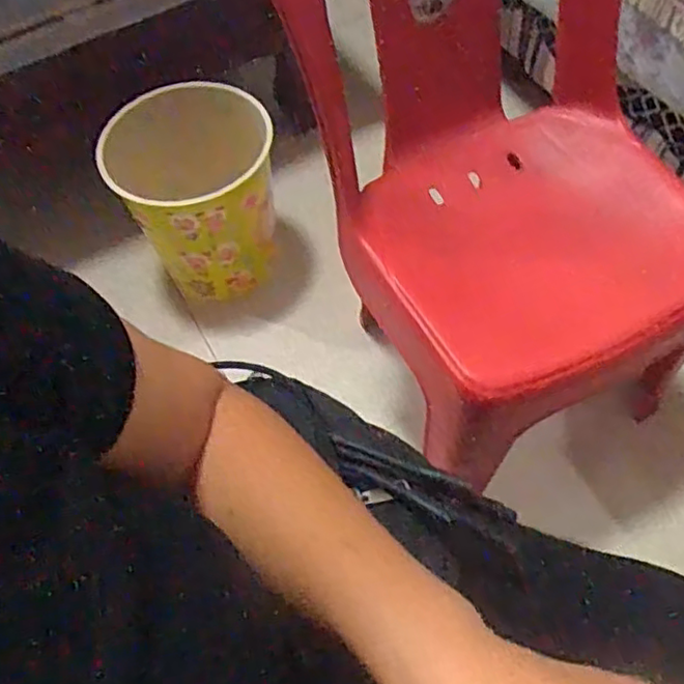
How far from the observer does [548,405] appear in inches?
26.70

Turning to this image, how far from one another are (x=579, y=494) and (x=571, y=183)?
0.428m

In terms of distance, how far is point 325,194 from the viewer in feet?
3.792

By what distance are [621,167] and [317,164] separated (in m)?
0.509

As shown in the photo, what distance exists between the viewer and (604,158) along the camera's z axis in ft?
2.482

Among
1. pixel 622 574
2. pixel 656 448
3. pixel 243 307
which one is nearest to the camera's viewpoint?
pixel 622 574

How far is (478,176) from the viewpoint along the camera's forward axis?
0.769 metres

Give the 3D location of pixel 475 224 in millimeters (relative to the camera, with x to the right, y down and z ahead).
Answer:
(154, -136, 784)

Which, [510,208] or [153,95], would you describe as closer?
[510,208]

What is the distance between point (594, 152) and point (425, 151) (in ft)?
0.621

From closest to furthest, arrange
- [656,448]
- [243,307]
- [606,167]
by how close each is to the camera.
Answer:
[606,167], [656,448], [243,307]

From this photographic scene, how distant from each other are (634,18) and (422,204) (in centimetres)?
33.6

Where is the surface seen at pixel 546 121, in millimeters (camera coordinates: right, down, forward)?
(227, -245, 750)

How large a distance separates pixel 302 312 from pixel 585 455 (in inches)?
18.23

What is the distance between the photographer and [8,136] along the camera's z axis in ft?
2.699

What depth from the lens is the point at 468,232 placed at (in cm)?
78.6

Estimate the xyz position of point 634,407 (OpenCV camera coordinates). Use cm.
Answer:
(37.2, 8.3, 87.1)

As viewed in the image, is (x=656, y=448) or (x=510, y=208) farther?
(x=656, y=448)

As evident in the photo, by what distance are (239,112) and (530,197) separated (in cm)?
41.4

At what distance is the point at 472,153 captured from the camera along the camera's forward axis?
762 millimetres

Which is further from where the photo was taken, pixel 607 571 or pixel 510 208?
pixel 510 208

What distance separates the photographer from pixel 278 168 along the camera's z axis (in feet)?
3.606

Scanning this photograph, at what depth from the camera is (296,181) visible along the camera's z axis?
3.706 feet
